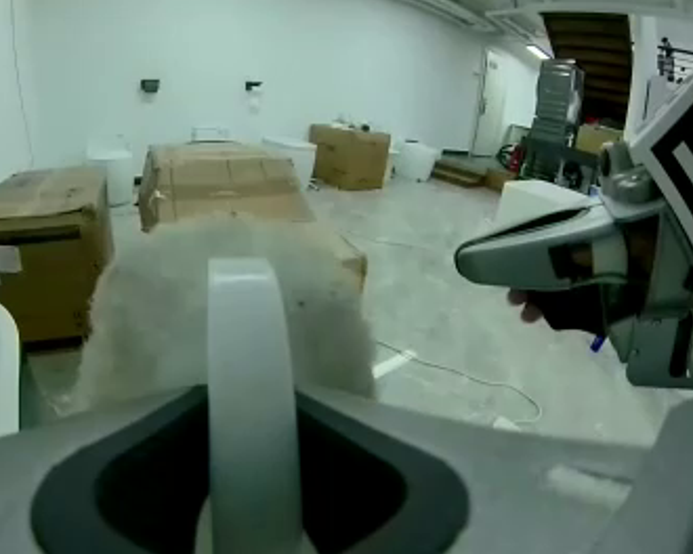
Question: The spot at (465,116): more than 30ft from the lens or not?
A. No B. Yes
Answer: A

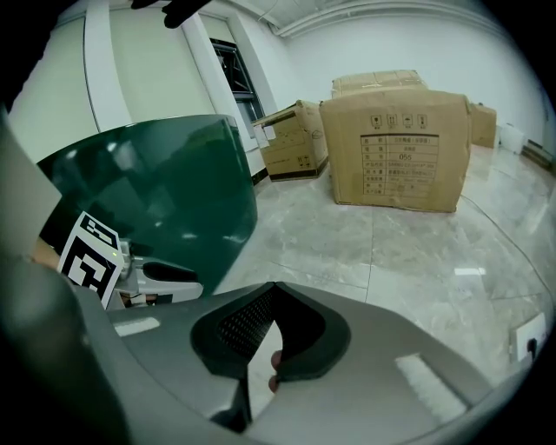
Question: The spot at (192,162): more than 2.2ft from the lens or not?
A. No B. Yes
Answer: A

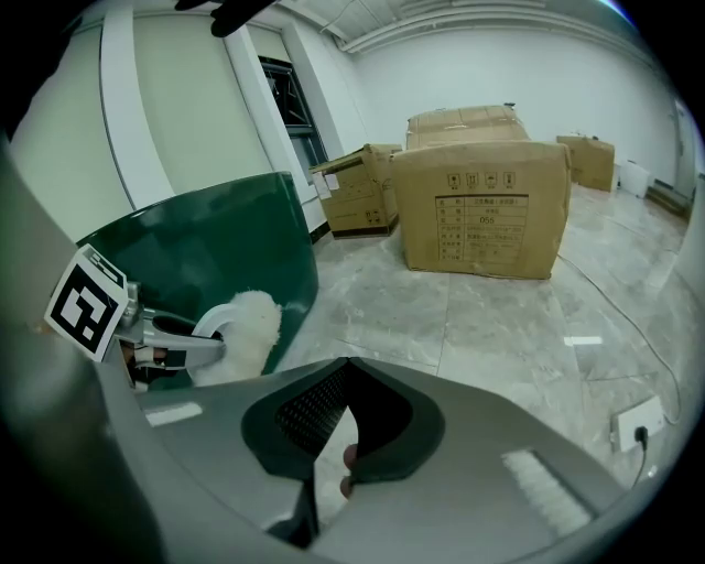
Question: The spot at (467,251): more than 0.8ft from the lens or not?
A. No B. Yes
Answer: B

